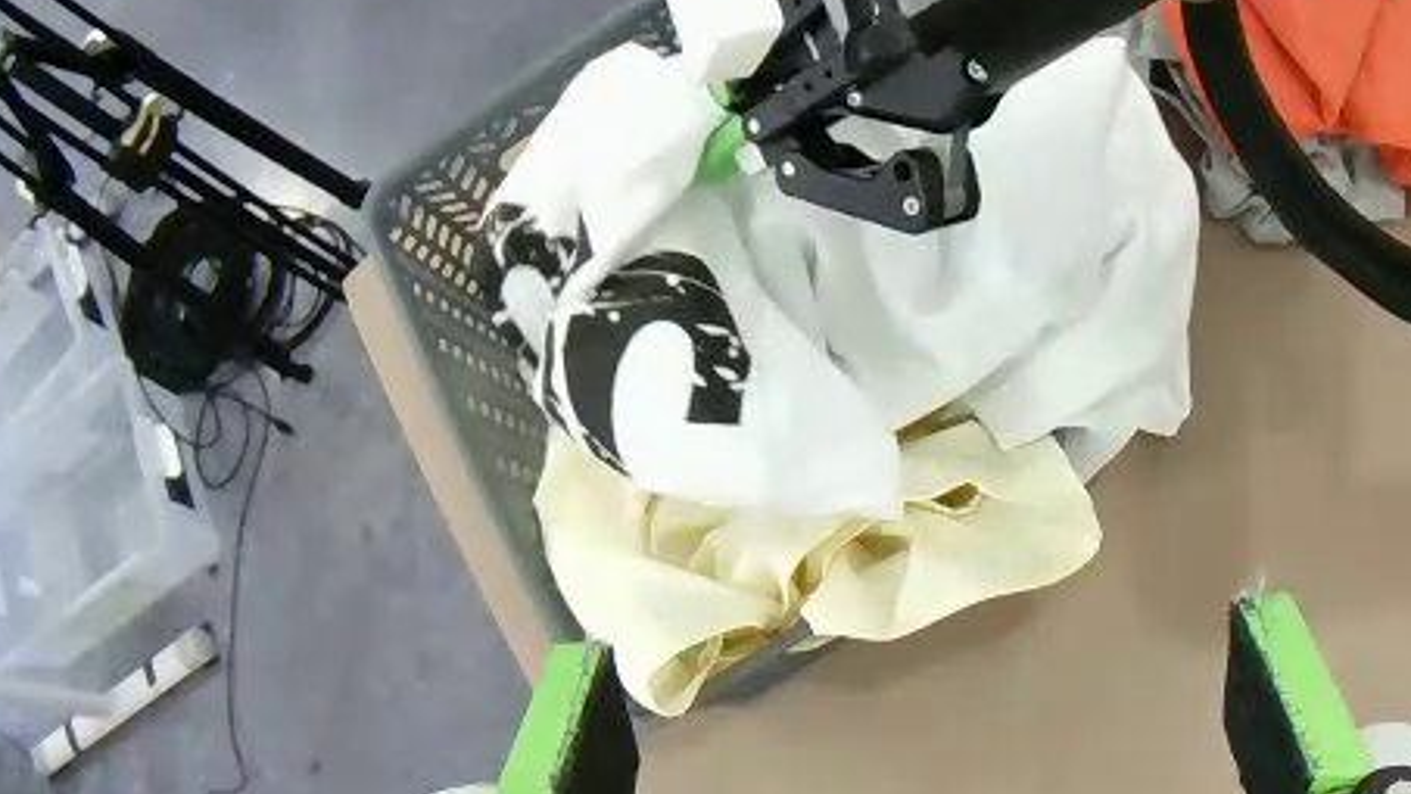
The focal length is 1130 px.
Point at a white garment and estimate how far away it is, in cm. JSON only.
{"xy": [739, 340], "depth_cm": 36.1}
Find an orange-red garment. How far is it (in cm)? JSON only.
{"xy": [1356, 51], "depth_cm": 52.0}
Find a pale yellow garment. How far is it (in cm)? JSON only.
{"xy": [683, 583], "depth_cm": 41.5}
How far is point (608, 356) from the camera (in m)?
0.35
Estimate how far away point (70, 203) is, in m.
1.11
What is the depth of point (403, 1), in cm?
191.1
